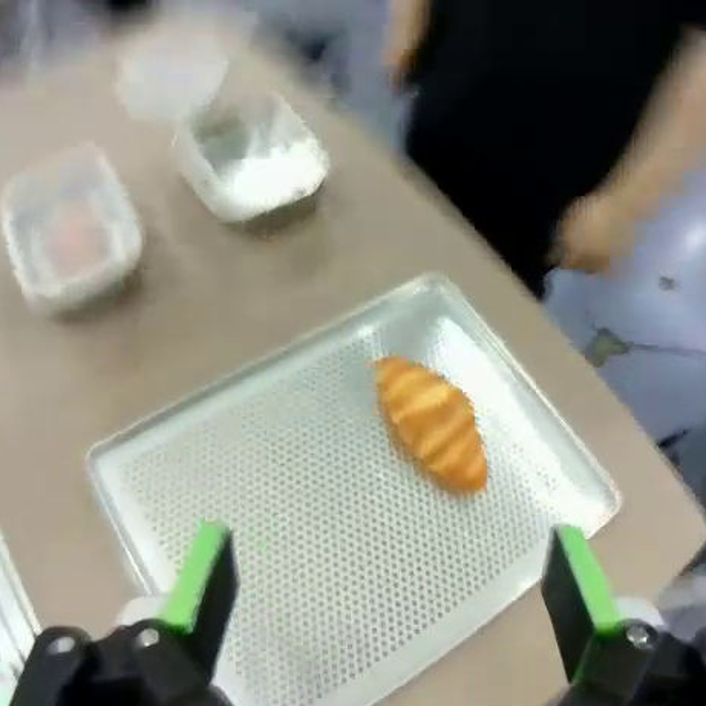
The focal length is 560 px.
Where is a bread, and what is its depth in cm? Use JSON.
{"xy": [431, 421], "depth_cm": 46.7}
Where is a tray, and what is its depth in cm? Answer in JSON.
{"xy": [299, 522], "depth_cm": 45.6}
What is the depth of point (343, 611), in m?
0.43
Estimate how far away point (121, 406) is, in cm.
47.9
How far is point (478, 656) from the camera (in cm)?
42.5
